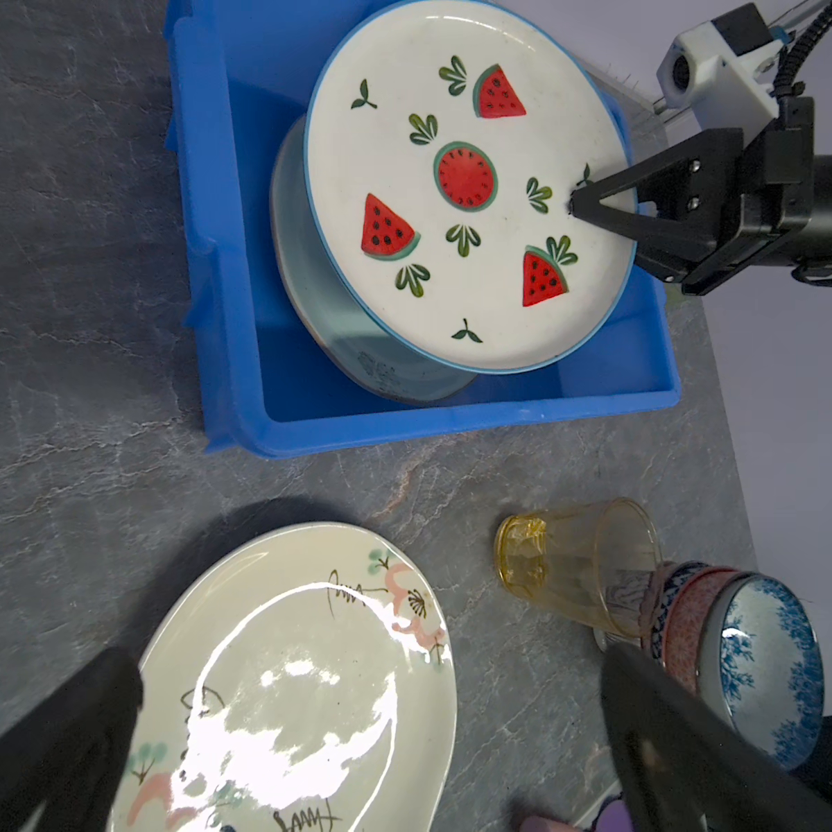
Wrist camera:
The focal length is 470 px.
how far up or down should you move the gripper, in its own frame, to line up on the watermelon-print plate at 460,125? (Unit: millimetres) Up by 103 mm.
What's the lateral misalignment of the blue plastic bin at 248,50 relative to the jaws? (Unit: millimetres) Left by 64 mm.
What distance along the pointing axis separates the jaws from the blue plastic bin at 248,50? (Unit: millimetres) 285 mm.
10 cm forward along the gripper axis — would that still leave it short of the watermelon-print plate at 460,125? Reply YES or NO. YES.
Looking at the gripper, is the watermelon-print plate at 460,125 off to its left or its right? Right.
